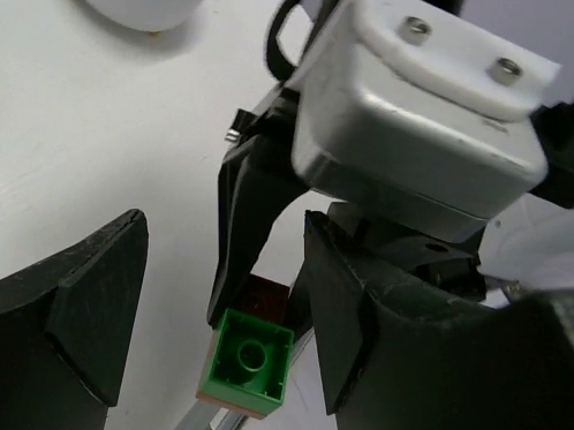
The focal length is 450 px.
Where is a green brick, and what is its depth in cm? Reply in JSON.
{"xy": [244, 377], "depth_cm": 19.1}
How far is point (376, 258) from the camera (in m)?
0.101
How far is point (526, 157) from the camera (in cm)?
7.9
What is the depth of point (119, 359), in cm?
11.7
